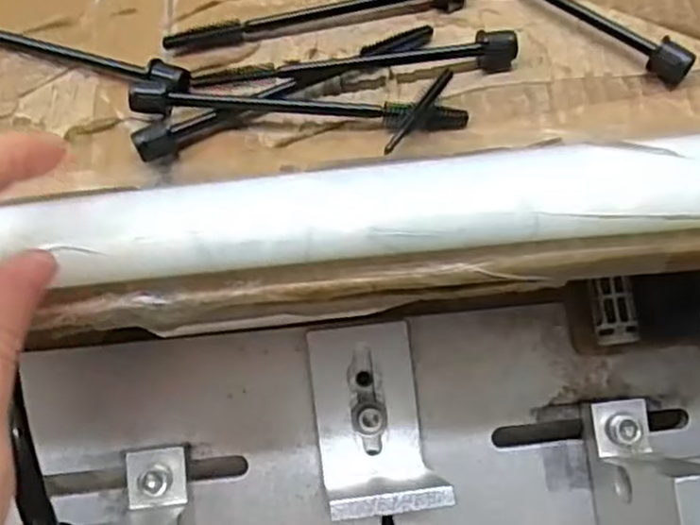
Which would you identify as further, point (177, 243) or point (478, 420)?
point (478, 420)

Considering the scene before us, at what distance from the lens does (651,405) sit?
0.930 ft

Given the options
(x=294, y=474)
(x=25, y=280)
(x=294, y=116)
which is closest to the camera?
(x=25, y=280)

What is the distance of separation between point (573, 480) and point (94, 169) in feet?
0.662

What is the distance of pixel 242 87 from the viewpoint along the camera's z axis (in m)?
0.227

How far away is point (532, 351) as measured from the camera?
283 mm

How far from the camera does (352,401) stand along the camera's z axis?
0.270 m

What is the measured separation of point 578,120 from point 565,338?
3.77 inches

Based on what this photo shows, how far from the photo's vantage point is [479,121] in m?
0.224

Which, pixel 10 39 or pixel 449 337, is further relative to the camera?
pixel 449 337

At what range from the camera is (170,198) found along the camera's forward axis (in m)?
0.200

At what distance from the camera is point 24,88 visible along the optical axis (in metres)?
0.237

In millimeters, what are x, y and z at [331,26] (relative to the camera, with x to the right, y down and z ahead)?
(-6, -78, 244)

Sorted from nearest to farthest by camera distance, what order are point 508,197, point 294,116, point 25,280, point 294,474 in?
point 25,280 < point 508,197 < point 294,116 < point 294,474

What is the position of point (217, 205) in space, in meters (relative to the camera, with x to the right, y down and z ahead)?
(-0.036, -0.015, 0.199)

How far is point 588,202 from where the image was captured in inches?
7.77

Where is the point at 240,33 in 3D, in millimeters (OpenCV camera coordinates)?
(-36, -75, 242)

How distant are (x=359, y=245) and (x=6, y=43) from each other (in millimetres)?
143

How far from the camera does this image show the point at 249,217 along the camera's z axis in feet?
0.649

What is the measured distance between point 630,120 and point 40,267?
0.560ft

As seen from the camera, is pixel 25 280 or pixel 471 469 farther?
pixel 471 469

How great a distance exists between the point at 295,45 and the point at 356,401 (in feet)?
0.417

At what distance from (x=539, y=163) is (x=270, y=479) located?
0.494 feet
